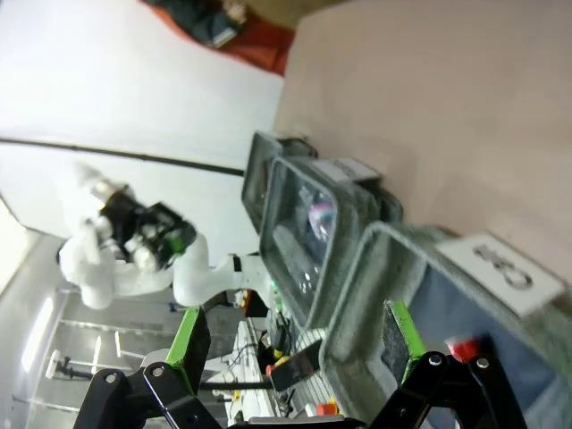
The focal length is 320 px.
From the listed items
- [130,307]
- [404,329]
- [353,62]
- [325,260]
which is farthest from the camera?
[130,307]

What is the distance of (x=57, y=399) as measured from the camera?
2.233 metres

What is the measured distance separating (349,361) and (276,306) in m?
0.680

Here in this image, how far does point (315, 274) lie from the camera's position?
0.503 m

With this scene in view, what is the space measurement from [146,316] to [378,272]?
3.975 meters

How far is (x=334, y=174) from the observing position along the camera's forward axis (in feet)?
1.576

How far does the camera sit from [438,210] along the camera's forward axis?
36.0 centimetres

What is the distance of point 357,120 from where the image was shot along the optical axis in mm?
556

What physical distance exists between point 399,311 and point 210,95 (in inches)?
53.48

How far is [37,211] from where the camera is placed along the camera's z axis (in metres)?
1.504

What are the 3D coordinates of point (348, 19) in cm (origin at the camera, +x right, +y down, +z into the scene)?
(13.5, -44.2, 61.6)

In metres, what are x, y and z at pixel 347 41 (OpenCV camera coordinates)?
(0.128, -0.378, 0.612)

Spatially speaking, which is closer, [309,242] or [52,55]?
[309,242]

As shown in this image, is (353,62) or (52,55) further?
(52,55)

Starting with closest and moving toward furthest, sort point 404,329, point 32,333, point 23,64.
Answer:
point 404,329 < point 23,64 < point 32,333

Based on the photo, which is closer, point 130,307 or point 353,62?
point 353,62

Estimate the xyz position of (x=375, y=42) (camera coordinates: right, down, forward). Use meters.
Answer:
(0.160, -0.319, 0.511)

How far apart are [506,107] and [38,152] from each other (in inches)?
66.74

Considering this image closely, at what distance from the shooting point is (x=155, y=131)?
1329mm

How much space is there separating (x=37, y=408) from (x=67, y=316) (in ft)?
4.198

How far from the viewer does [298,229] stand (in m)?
0.674

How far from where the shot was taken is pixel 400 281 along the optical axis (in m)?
0.375

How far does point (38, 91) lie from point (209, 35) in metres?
0.816
